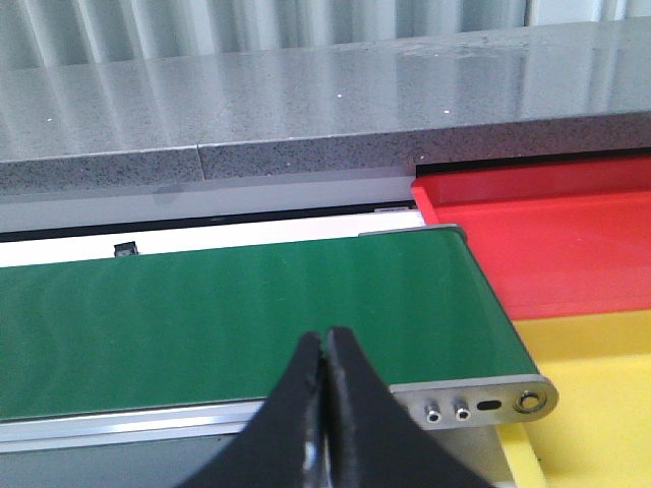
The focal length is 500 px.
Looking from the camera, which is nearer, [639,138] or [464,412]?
[464,412]

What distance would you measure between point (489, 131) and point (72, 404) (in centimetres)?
42.5

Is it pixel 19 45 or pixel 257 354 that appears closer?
pixel 257 354

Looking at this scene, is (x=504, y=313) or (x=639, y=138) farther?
(x=639, y=138)

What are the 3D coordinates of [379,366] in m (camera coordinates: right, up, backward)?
(0.029, -0.068, -0.255)

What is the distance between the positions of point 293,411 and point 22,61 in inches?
49.64

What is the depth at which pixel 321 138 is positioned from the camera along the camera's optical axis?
0.504 metres

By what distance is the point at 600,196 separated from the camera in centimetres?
53.6

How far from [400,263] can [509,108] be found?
29.1 cm

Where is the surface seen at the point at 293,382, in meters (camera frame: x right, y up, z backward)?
(-0.005, -0.026, -0.088)

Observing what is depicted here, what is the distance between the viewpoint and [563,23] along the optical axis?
1.009m

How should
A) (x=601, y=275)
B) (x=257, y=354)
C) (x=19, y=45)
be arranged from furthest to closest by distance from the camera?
(x=19, y=45) → (x=601, y=275) → (x=257, y=354)

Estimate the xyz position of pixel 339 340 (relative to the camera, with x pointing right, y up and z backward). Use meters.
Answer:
(0.004, -0.023, -0.106)

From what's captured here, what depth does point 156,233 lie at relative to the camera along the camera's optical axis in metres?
0.557

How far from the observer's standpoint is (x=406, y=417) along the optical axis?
78mm

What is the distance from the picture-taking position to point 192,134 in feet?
1.780

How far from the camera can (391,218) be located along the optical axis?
0.543 metres

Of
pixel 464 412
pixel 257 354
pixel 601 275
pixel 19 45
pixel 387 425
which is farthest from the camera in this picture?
pixel 19 45

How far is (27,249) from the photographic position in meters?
0.553

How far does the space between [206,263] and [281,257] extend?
0.174 feet

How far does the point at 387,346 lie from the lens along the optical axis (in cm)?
26.7

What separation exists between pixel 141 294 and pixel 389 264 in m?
0.164

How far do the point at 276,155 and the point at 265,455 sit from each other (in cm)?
45.9
